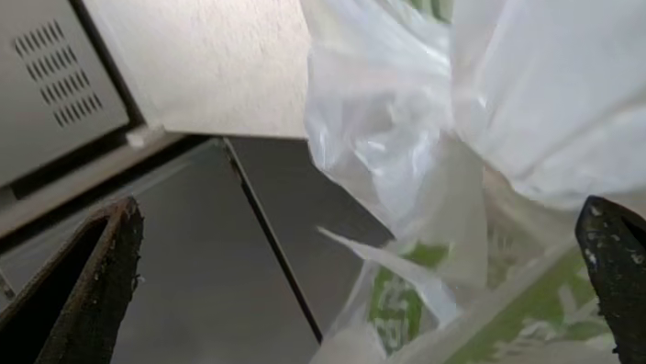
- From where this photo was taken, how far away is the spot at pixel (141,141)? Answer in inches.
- 35.6 in
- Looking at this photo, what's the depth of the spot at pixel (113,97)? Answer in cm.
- 96.1 cm
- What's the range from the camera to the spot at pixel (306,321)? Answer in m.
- 1.001 m
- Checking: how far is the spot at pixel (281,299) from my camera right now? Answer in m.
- 0.971 m
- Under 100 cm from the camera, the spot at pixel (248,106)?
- yes
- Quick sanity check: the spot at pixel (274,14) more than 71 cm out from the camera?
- no
